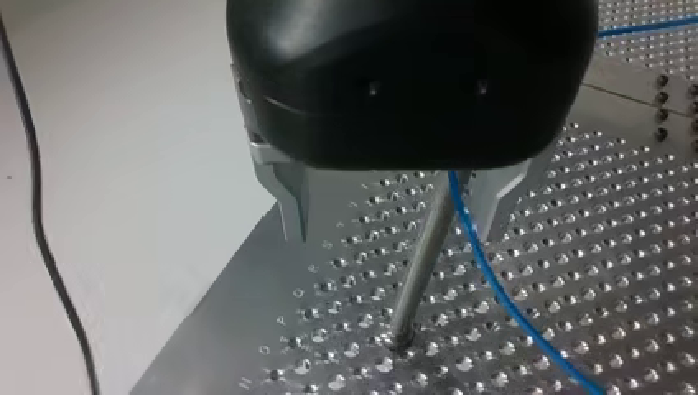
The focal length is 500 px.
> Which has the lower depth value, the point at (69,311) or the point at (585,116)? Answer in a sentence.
Between the point at (585,116) and the point at (69,311), the nearer to the camera turns out to be the point at (69,311).
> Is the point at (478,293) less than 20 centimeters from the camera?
no
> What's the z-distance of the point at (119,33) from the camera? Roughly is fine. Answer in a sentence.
The distance from the camera to the point at (119,33) is 46 centimeters.
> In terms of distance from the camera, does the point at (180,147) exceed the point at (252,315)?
yes
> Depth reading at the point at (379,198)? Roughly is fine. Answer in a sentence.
The range from the camera to the point at (379,198) is 36 centimeters.
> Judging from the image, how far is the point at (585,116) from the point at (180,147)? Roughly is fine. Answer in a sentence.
The point at (180,147) lies at a distance from the point at (585,116) of about 34 centimeters.
